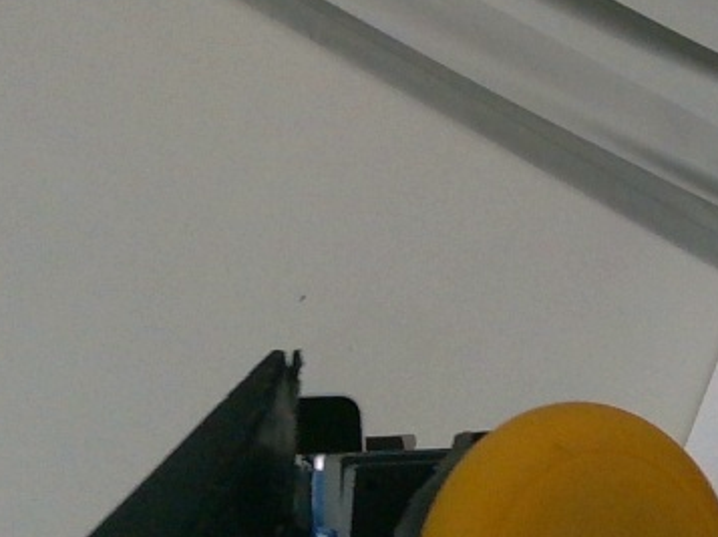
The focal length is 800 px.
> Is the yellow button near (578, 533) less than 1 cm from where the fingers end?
No
